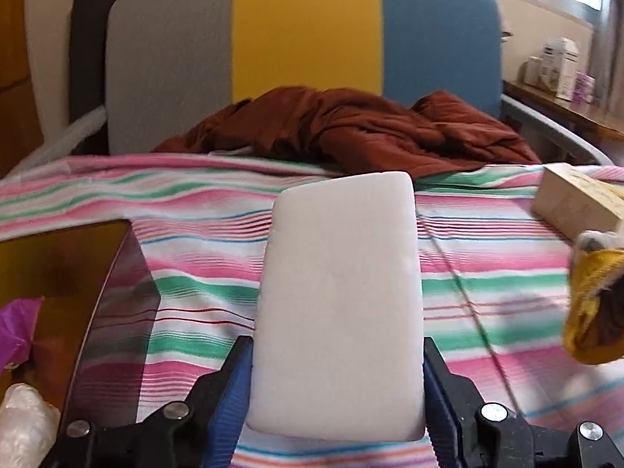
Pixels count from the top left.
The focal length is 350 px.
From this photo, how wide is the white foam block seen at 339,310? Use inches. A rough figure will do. Around 2 inches across.
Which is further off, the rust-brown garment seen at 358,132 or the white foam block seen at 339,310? The rust-brown garment is more distant.
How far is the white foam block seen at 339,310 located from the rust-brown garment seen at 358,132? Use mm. Close to 233 millimetres.
